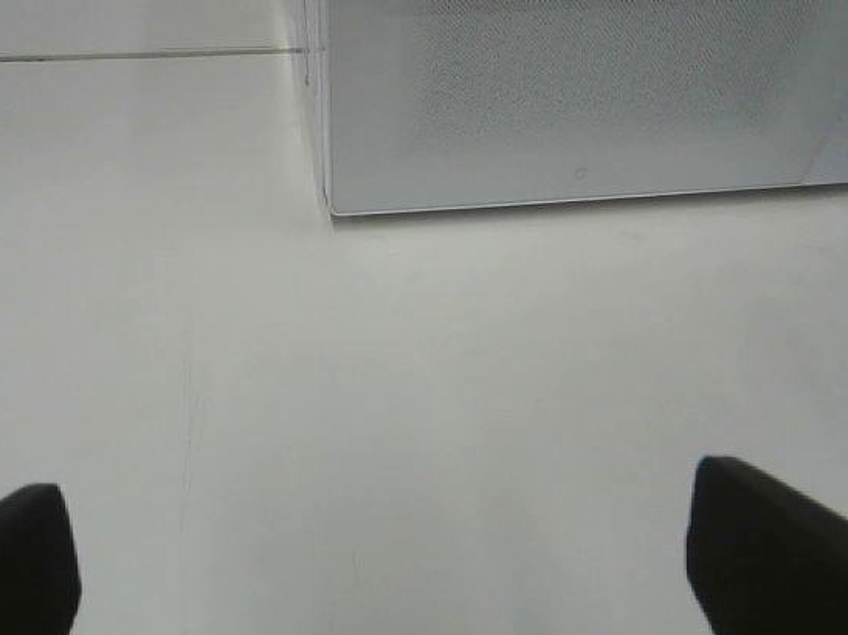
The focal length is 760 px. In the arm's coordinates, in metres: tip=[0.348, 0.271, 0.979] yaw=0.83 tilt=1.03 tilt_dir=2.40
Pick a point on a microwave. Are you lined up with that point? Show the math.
Microwave: pixel (448, 104)
Going straight down, the gripper lands: below the image
Error right in the image ~ 0.041 m
Error up in the image ~ 0.342 m
Image right, in the arm's axes = (cos(yaw), sin(yaw)) = (cos(0.83), sin(0.83)) = (0.675, 0.738)
Image up, in the arm's axes = (-sin(yaw), cos(yaw)) = (-0.738, 0.675)
Move = error right * image right + error up * image up = 0.041 * (0.675, 0.738) + 0.342 * (-0.738, 0.675) = (-0.225, 0.261) m
New position = tip + move = (0.348, 0.271) + (-0.225, 0.261) = (0.123, 0.532) m
Length of the move = sqrt((-0.225)**2 + 0.261**2) = 0.345 m
Lined up (within 0.02 m)? 0.345 >= 0.02, so no
